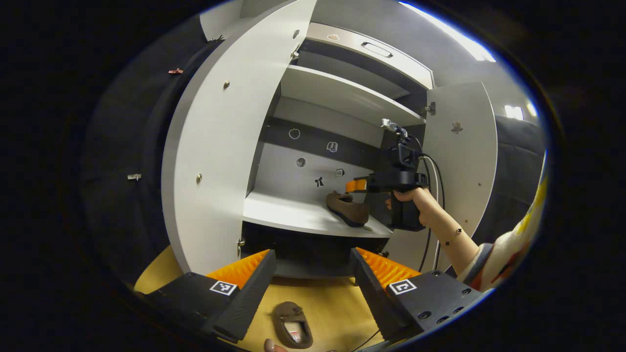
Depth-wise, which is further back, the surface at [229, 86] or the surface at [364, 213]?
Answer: The surface at [364, 213].
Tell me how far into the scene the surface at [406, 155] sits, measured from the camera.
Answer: About 27.8 cm.
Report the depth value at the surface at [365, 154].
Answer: About 66.5 cm.
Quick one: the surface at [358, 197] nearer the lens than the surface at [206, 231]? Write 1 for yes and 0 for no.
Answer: 0
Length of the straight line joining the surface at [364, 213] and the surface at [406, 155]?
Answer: About 23.7 cm.
